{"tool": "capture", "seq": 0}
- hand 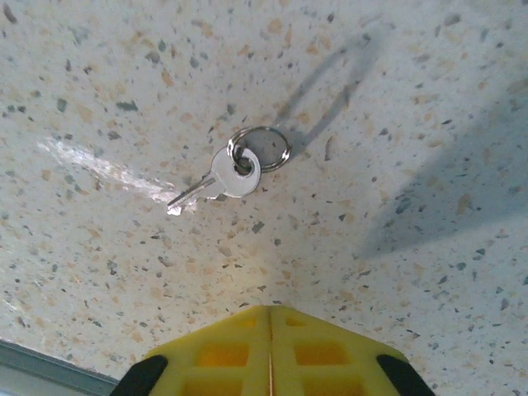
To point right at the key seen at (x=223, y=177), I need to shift 13 millimetres to the left and 38 millimetres up.
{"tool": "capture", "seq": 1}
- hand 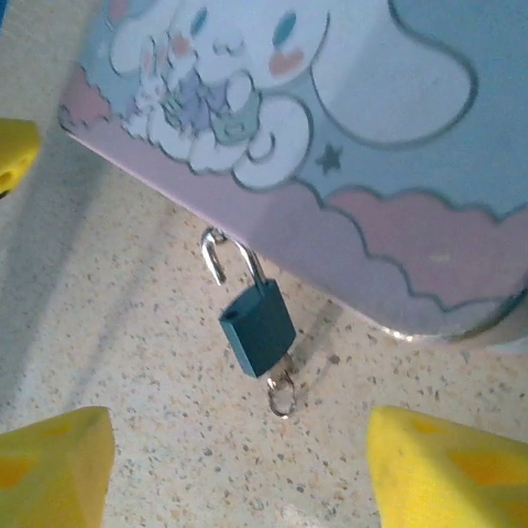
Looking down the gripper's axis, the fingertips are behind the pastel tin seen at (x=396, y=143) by 6 millimetres.
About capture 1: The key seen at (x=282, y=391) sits 73 millimetres from the gripper's fingertips.
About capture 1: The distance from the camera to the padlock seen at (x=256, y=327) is 140 millimetres.
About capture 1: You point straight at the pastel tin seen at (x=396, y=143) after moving 26 millimetres to the right and 59 millimetres up.
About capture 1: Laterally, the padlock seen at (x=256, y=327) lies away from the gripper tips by 6 millimetres to the right.
